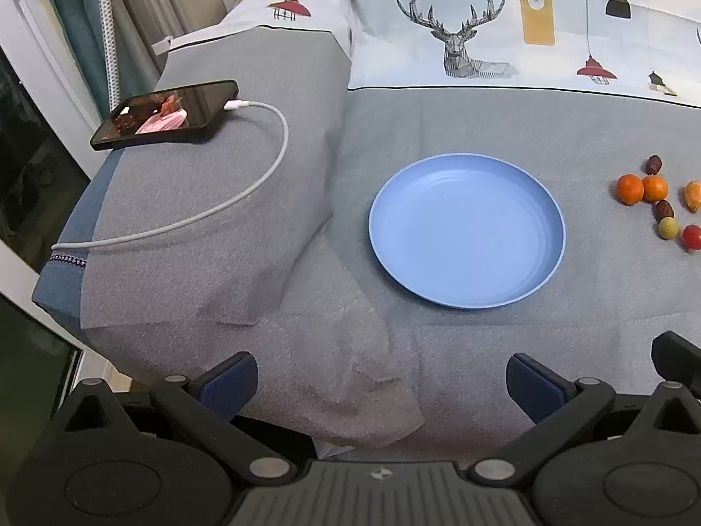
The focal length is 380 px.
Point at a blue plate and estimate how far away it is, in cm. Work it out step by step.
Position in the image: (463, 229)
Edges: (369, 231), (565, 231)
Size in the image = 565 - 369 = 196 px
Real size ≈ 19.6 cm
Depth = focal length * real size / size in the image = 380 * 19.6 / 196 = 38.0 cm
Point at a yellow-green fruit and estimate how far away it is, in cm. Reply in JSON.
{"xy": [669, 229], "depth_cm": 34.5}
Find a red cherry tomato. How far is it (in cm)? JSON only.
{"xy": [695, 238], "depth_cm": 32.7}
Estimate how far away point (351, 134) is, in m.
0.495
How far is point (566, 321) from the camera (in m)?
0.322
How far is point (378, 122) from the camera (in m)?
0.507
